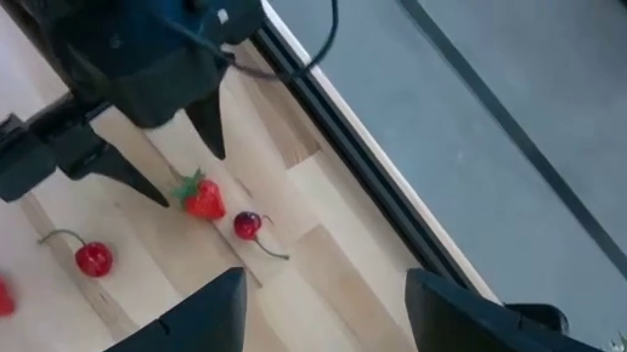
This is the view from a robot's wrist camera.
Right or left: which way to slide the gripper toward the strawberry at (199, 198)? Format: JSON
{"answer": "left"}
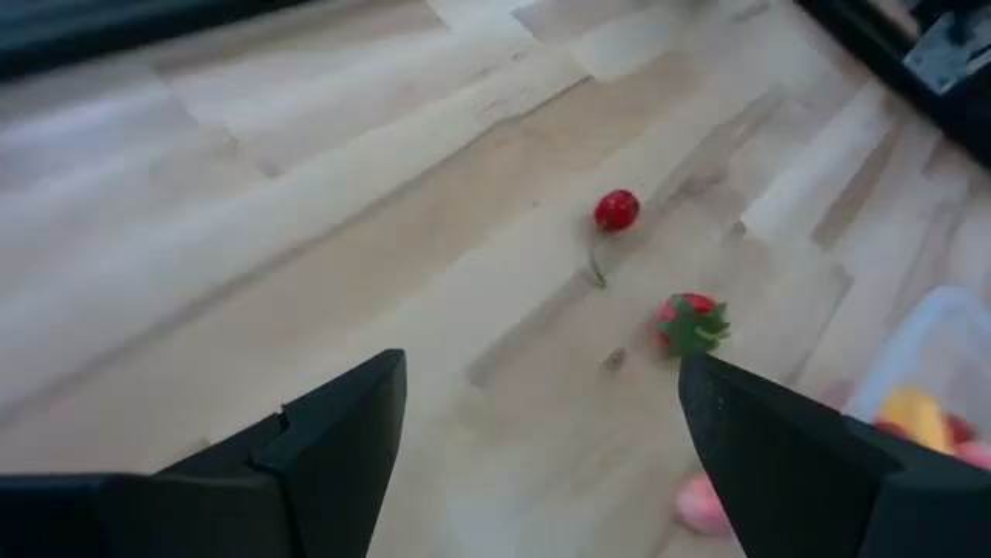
Right or left: which way to slide the gripper toward the red berry at (617, 208)? Format: JSON
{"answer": "right"}
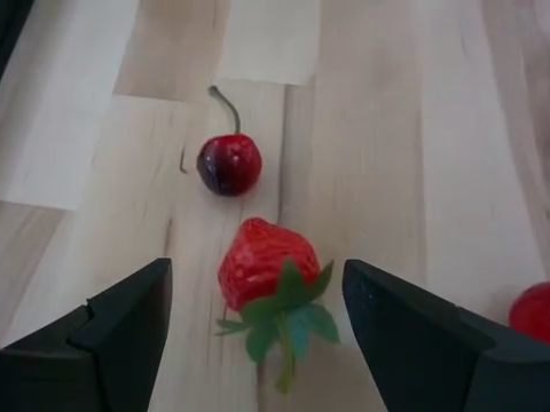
Right or left: which way to slide the gripper toward the red cherry at (549, 310)? Format: JSON
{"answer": "right"}
